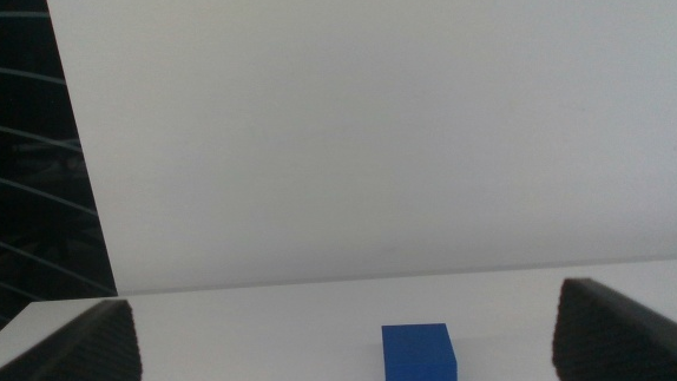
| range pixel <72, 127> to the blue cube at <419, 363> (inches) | 17.6 |
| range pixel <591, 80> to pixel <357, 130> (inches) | 9.7 |
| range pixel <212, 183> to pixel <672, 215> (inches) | 20.5 |
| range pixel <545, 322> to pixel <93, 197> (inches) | 19.2 |
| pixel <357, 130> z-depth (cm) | 58.0 |
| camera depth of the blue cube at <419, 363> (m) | 0.363 |
